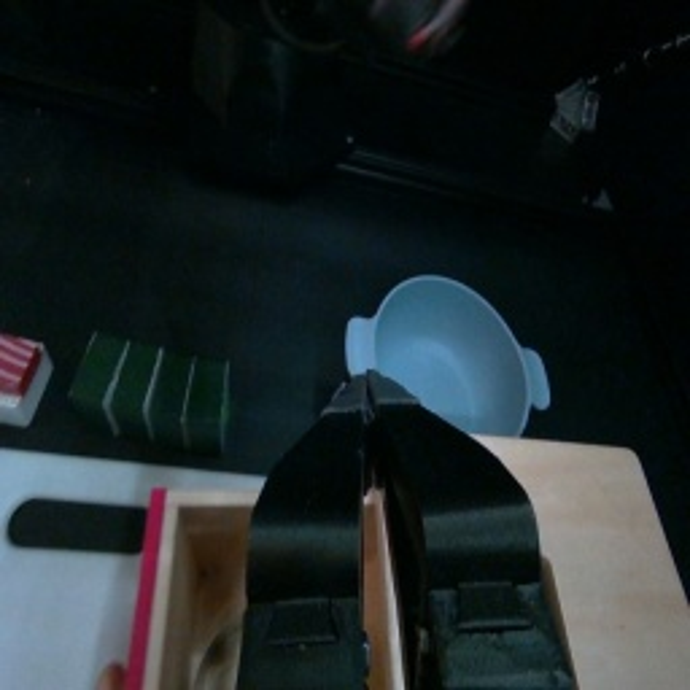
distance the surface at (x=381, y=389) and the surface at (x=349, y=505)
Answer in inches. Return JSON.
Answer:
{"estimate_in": 2.0}
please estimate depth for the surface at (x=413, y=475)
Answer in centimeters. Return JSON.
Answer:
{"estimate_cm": 8.3}
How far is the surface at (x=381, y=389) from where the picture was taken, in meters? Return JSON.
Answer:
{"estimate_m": 0.125}
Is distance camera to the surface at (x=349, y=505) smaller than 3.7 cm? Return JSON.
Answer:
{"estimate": false}
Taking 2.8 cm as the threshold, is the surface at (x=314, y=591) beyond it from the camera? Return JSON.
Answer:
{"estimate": true}
